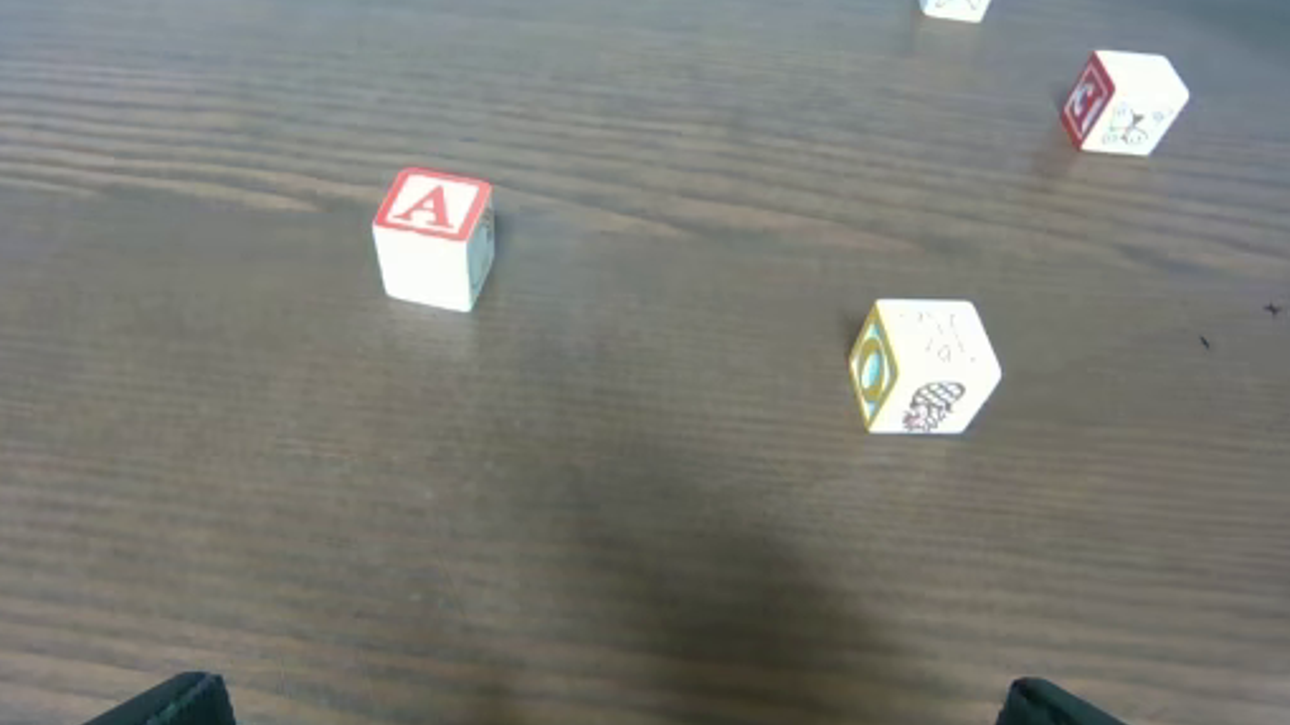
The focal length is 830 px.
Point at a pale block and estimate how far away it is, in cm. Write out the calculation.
Pixel: (923, 366)
Endpoints: (850, 366), (997, 366)
Apparent span = 997 - 850 = 147 px
Actual span ~ 4.3 cm
Distance = focal length * actual span / apparent span = 830 * 4.3 / 147 = 24.3 cm
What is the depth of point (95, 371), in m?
0.248
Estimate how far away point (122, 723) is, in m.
0.078
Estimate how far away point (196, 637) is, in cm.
20.3
